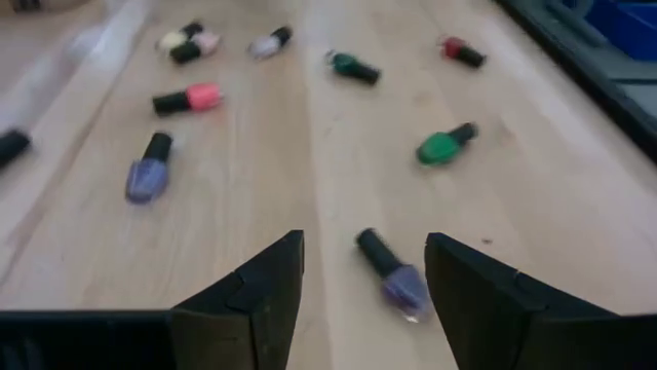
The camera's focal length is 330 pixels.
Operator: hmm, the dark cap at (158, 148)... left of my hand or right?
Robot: left
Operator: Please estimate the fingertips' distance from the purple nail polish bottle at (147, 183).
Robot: 185 mm
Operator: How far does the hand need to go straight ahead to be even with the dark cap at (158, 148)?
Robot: 151 mm
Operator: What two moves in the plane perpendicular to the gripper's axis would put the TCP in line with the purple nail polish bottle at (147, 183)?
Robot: left by 139 mm, then down by 23 mm
